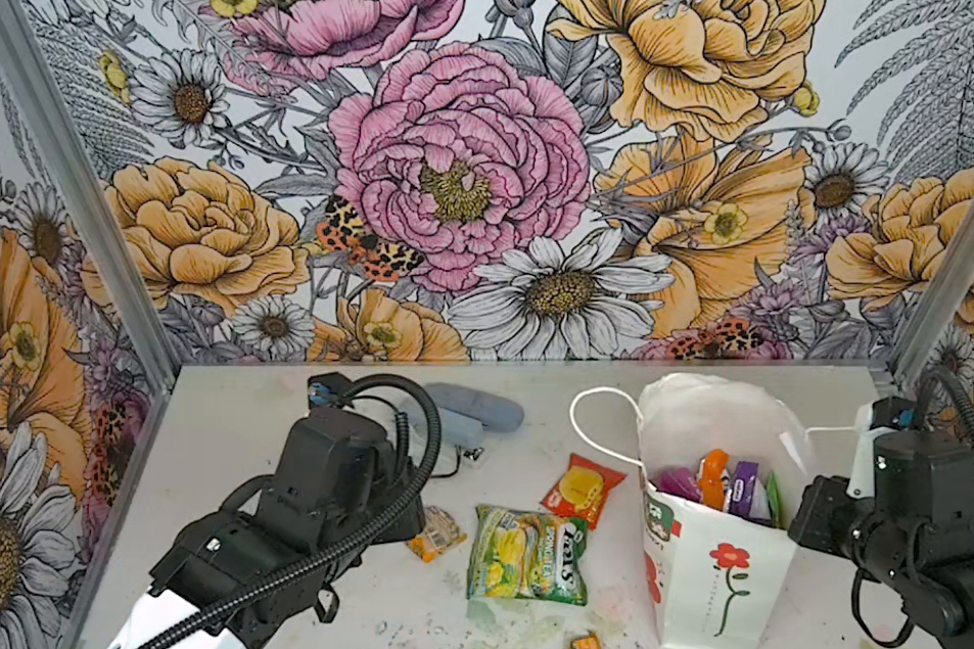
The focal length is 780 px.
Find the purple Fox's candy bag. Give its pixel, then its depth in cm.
(741, 484), 85.7 cm
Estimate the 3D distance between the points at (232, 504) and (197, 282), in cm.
71.3
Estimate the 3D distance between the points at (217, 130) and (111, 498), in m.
0.531
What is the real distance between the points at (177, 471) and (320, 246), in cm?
37.6
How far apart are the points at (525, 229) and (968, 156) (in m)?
0.585
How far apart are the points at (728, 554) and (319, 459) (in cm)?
45.3
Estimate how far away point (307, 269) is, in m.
1.121
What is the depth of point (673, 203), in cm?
105.5
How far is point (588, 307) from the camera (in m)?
1.191
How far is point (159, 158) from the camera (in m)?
0.987
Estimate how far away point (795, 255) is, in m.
1.123
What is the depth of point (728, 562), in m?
0.790
